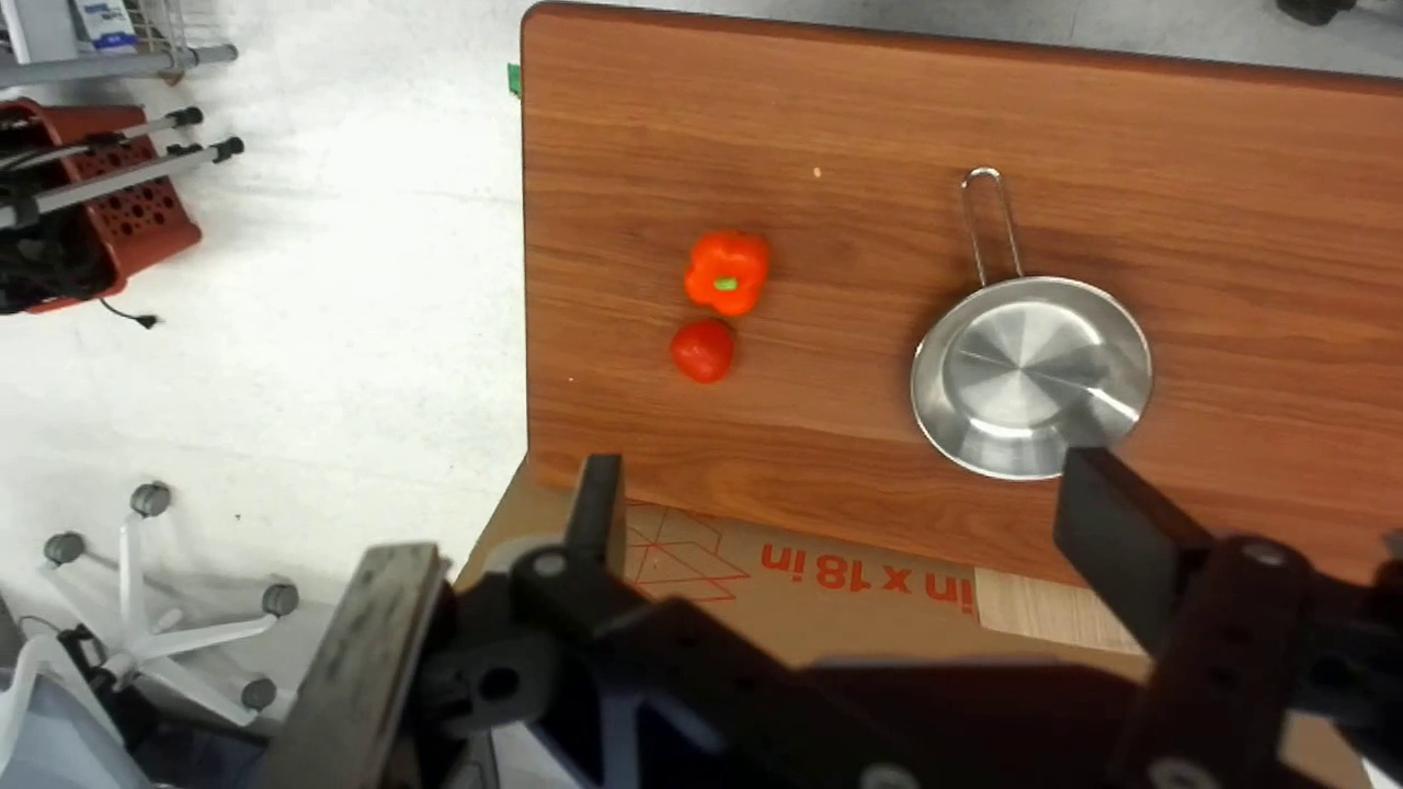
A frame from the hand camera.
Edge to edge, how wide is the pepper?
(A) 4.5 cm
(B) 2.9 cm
(A) 4.5 cm
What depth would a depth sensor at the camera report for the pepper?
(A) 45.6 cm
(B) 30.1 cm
(A) 45.6 cm
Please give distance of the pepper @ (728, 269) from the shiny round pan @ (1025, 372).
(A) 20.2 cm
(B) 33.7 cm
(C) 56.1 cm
(A) 20.2 cm
